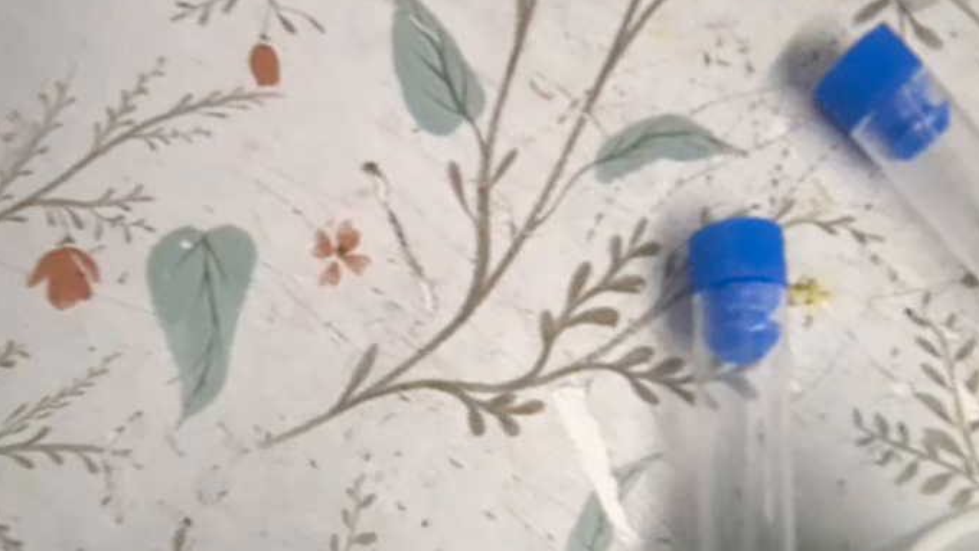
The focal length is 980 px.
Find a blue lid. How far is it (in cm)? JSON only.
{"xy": [877, 97], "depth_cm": 16.8}
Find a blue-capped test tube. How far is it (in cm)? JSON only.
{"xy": [743, 505], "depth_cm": 16.4}
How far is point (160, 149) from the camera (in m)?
0.180
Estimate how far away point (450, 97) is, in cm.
18.2
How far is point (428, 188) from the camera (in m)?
0.179
